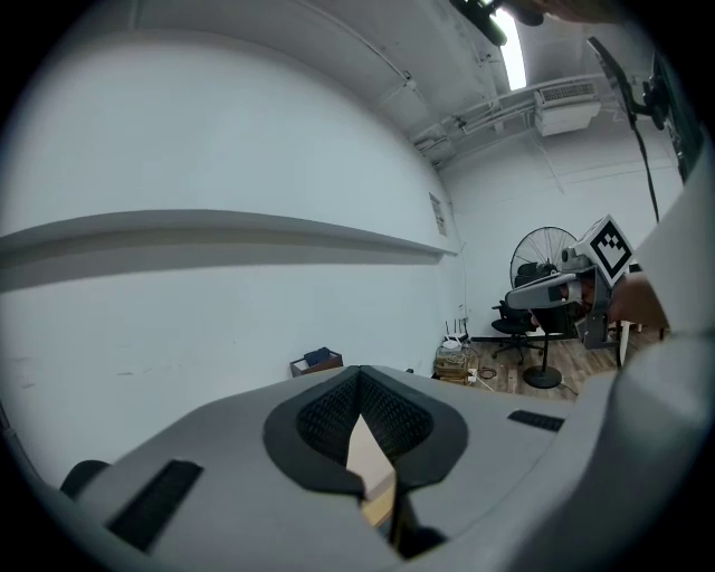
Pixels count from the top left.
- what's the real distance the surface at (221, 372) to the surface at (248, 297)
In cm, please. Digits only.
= 30.2
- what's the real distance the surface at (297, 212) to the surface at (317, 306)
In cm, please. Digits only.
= 43.1
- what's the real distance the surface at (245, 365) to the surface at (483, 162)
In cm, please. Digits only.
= 346.1
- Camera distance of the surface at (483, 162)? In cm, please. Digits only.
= 187.6
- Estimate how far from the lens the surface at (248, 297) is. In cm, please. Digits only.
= 58.1
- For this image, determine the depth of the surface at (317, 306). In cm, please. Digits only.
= 79.3
